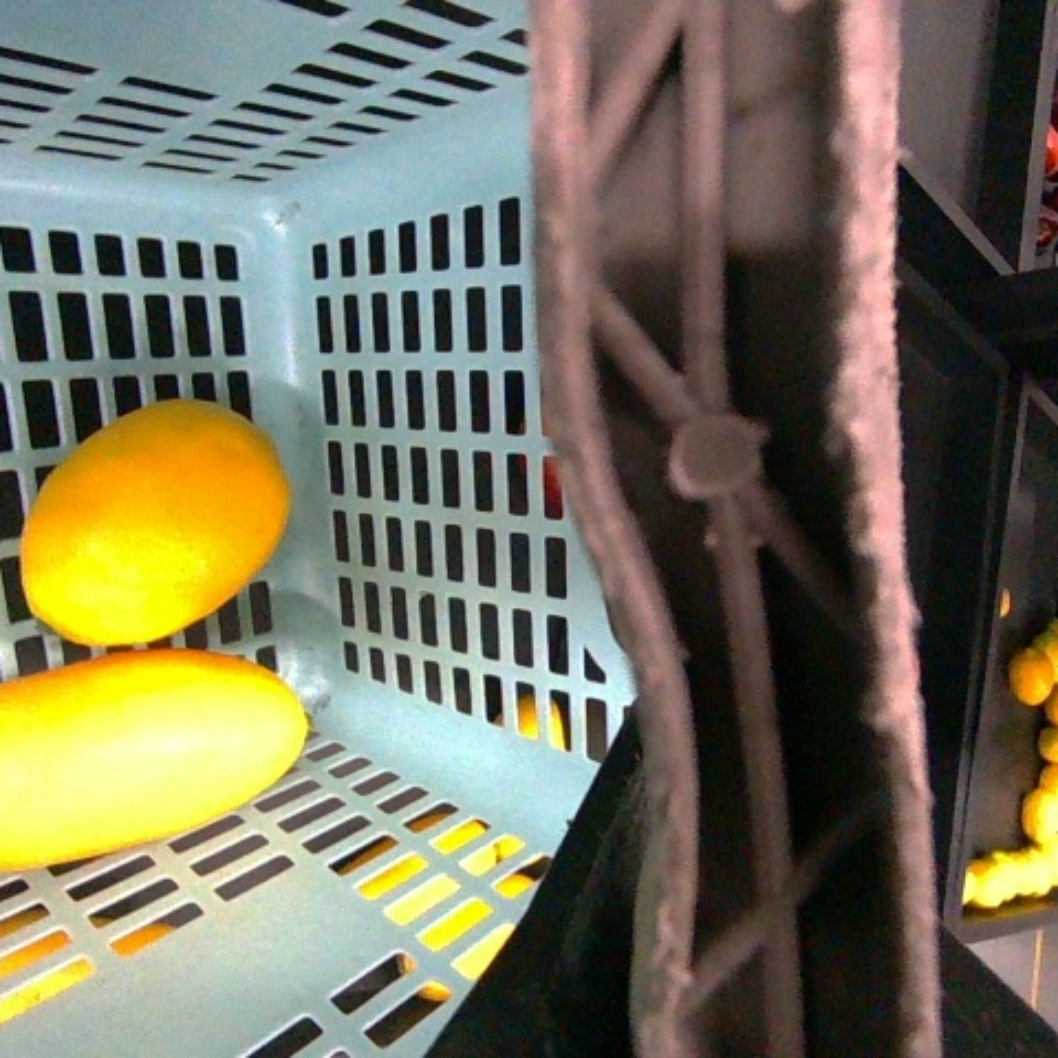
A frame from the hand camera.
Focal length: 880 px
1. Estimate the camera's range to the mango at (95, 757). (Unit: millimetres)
249 millimetres
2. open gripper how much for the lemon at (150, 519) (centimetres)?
8.4 centimetres
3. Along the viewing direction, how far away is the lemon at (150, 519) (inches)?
9.9 inches
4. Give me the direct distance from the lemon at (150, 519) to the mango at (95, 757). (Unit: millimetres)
69 millimetres
